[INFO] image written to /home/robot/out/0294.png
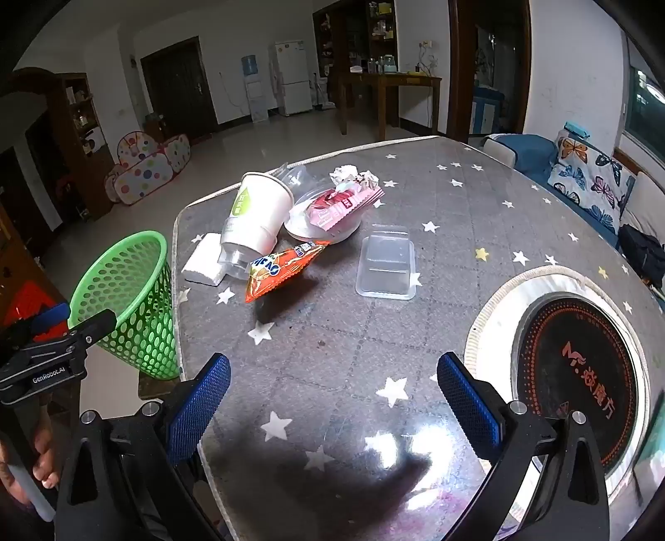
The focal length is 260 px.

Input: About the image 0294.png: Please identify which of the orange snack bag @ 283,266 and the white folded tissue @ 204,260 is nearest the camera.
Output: the orange snack bag
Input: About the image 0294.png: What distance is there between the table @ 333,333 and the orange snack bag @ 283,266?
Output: 0.074 metres
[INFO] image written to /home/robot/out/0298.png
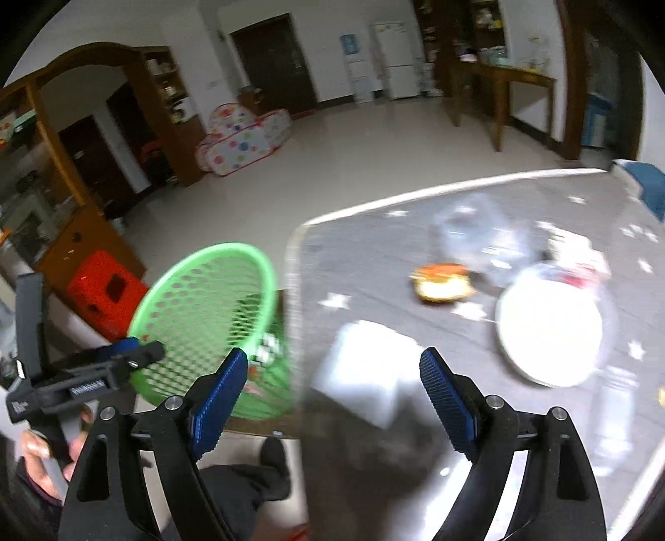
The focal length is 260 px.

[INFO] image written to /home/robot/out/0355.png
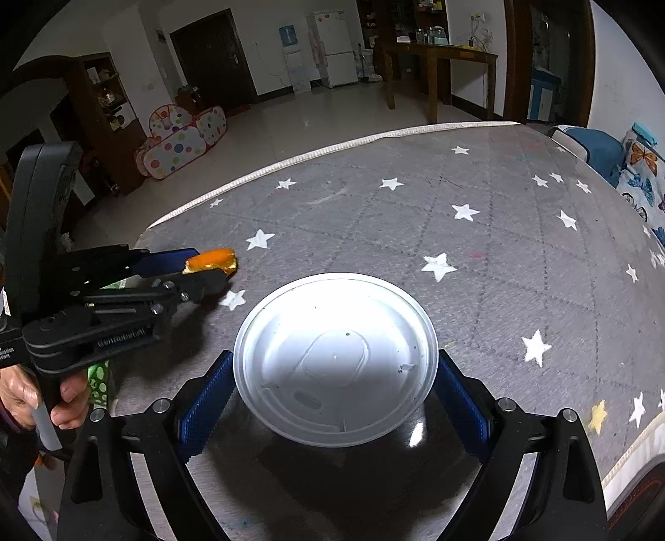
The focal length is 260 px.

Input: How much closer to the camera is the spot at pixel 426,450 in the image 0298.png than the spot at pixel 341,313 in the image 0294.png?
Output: 0.102 metres
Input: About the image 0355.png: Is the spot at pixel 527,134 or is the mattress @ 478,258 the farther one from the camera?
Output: the spot at pixel 527,134
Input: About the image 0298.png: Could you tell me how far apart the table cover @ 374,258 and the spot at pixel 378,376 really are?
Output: 0.135 metres
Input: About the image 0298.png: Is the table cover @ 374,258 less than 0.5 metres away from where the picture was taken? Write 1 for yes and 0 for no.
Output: 1
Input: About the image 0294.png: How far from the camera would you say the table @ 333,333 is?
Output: 0.226 metres
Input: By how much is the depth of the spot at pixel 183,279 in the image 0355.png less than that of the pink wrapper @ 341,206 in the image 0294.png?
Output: 0.079 metres
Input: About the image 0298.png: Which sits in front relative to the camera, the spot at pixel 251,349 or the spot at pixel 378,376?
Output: the spot at pixel 378,376
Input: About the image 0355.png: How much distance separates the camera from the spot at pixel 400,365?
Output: 0.111 metres
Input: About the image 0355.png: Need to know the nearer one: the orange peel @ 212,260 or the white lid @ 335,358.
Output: the white lid
